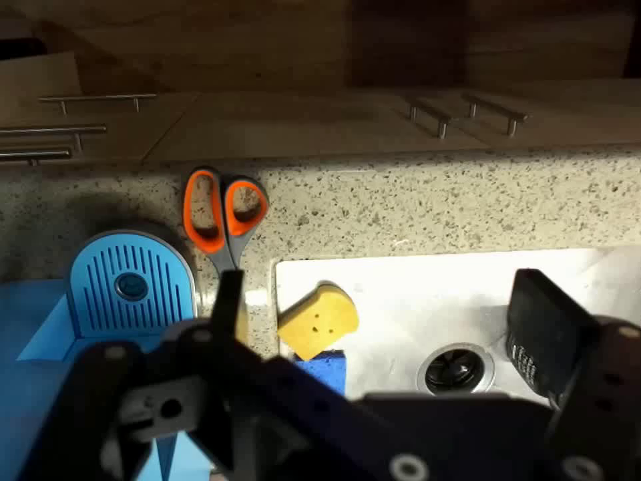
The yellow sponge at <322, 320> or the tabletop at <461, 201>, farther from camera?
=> the yellow sponge
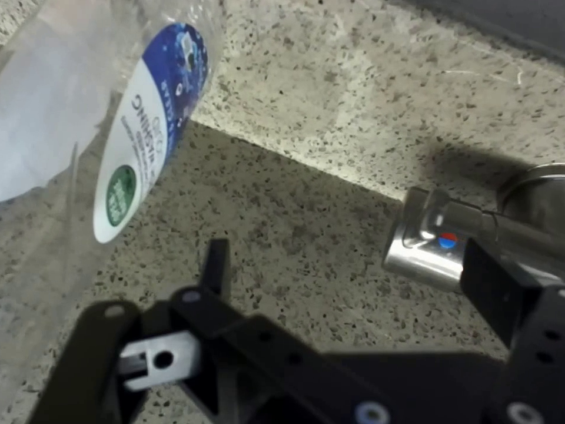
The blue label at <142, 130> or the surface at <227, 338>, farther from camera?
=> the blue label at <142, 130>
